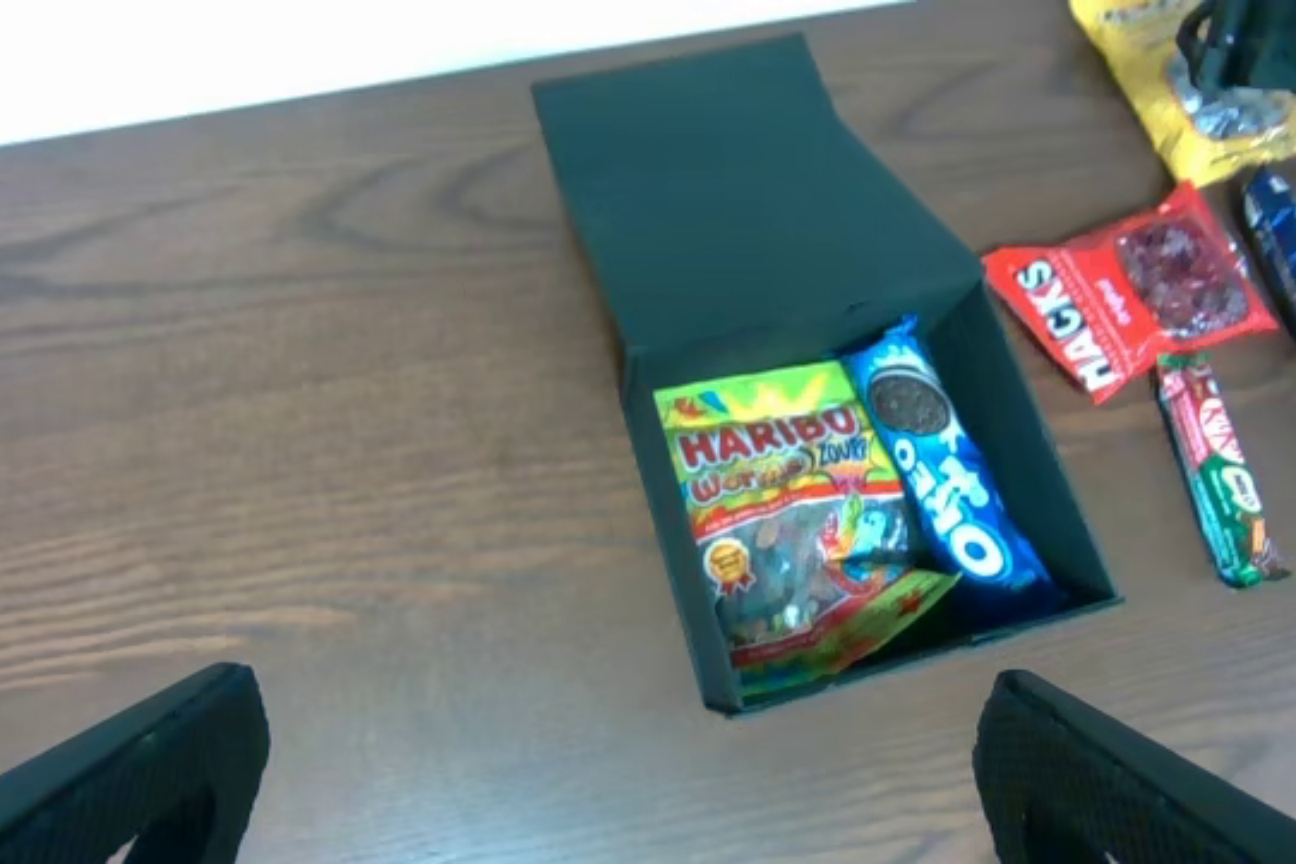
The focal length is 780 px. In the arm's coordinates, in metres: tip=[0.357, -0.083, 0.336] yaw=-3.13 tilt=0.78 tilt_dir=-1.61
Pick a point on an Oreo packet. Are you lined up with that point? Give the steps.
Oreo packet: at (980, 548)
Where the gripper would land if it went straight down: (578, 694)
Gap right in the picture ≈ 0.212 m
Gap up in the picture ≈ 0.076 m
Picture right, in the arm's axes = (cos(yaw), sin(yaw)) = (cos(-3.13), sin(-3.13)) = (-1.000, -0.012)
Picture up, in the arm's axes = (-sin(yaw), cos(yaw)) = (0.012, -1.000)
Move = gap right × picture right + gap up × picture up = 0.212 × (-1.000, -0.012) + 0.076 × (0.012, -1.000) = (-0.211, -0.079) m
Goal = tip + move = (0.357, -0.083) + (-0.211, -0.079) = (0.146, -0.162) m
Distance to move = √((-0.211)² + (-0.079)²) = 0.225 m
Lined up (within 0.02 m)? 0.225 ≥ 0.02, so no
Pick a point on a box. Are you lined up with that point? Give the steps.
Box: at (766, 250)
Where the gripper would land if it went straight down: (578, 694)
Gap right in the picture ≈ 0.100 m
Gap up in the picture ≈ 0.240 m
Picture right, in the arm's axes = (cos(yaw), sin(yaw)) = (cos(-3.13), sin(-3.13)) = (-1.000, -0.012)
Picture up, in the arm's axes = (-sin(yaw), cos(yaw)) = (0.012, -1.000)
Move = gap right × picture right + gap up × picture up = 0.100 × (-1.000, -0.012) + 0.240 × (0.012, -1.000) = (-0.097, -0.241) m
Goal = tip + move = (0.357, -0.083) + (-0.097, -0.241) = (0.260, -0.324) m
Distance to move = √((-0.097)² + (-0.241)²) = 0.260 m
Lined up (within 0.02 m)? 0.260 ≥ 0.02, so no
